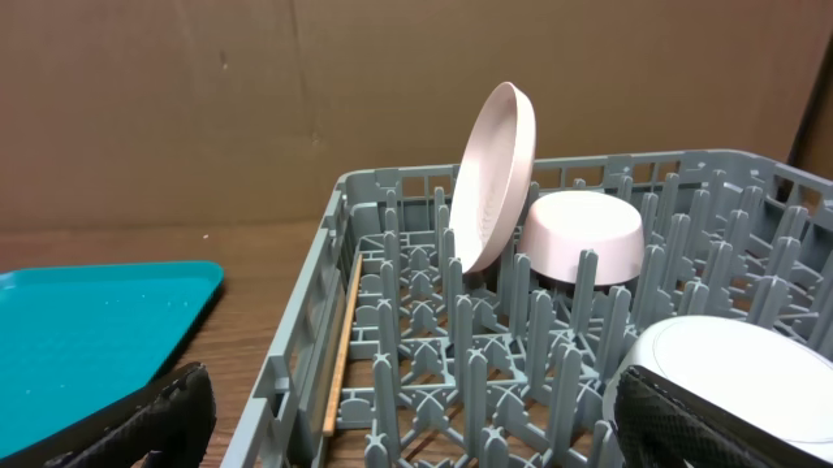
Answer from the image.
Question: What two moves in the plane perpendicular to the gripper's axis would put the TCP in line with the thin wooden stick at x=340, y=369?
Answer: left 2.2 in and down 6.2 in

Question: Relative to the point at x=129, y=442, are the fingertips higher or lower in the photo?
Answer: higher

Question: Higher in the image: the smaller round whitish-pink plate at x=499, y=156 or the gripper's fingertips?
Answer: the smaller round whitish-pink plate at x=499, y=156

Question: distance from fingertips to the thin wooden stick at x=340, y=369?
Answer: approximately 9.5 in

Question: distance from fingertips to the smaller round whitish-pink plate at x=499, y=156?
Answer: approximately 14.0 in

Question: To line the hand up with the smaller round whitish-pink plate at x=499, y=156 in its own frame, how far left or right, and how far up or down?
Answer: right 3.3 in and down 1.4 in

